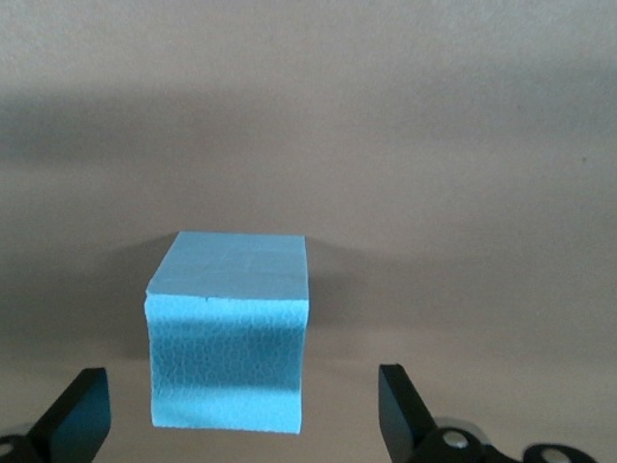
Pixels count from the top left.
sideways move needed to align with the blue block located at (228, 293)? Tell me briefly.
Estimate: 0.005 m left.
